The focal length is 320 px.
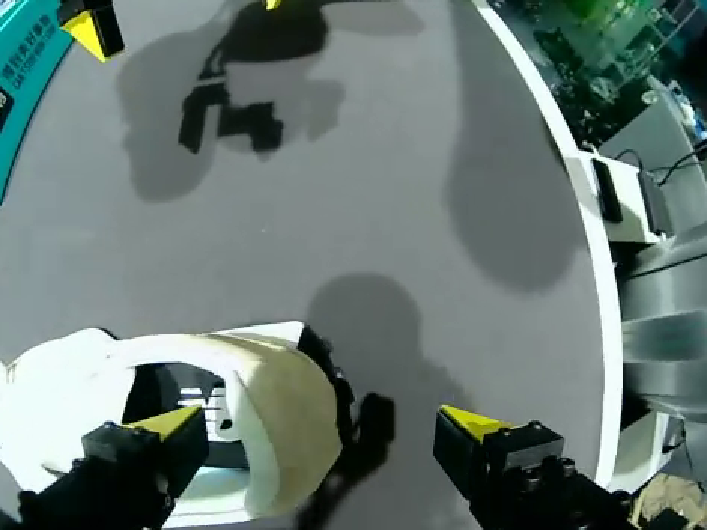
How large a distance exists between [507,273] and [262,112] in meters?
0.23

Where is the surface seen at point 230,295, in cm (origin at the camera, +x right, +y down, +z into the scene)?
(-7.9, 1.9, 19.5)

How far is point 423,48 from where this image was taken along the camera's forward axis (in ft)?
0.90

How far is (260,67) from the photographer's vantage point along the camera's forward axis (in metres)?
0.24

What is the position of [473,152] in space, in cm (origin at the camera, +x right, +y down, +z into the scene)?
(10.0, -9.5, 24.3)

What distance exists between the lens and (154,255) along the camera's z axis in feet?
0.64

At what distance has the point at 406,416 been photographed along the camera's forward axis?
18.8cm

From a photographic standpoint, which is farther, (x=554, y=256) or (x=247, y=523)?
(x=554, y=256)

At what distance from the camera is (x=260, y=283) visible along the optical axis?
199 millimetres

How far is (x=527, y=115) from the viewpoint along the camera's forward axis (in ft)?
0.88

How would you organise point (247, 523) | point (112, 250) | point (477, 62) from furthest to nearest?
point (477, 62), point (112, 250), point (247, 523)

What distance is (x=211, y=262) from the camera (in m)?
0.20

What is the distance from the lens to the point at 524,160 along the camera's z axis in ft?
0.82

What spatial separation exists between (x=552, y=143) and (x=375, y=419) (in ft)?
1.00

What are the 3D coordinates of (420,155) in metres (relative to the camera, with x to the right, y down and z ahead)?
(0.052, -0.085, 0.235)

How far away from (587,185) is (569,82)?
1839 millimetres

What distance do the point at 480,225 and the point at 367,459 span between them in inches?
7.27

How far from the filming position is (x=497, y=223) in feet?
0.75

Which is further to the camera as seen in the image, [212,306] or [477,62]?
[477,62]

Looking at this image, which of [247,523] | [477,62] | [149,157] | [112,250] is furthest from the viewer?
[477,62]

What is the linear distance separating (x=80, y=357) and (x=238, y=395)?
0.18 m

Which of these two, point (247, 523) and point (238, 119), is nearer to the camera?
point (247, 523)

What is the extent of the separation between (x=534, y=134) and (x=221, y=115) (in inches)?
11.36
